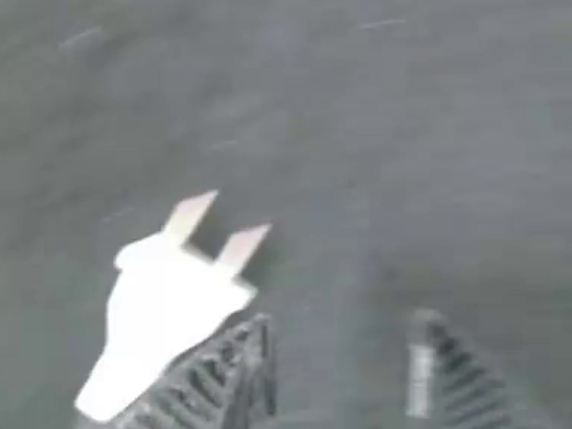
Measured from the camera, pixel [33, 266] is 160 mm away.
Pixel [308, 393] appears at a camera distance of 150 mm.
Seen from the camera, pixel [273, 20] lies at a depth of 153 mm.
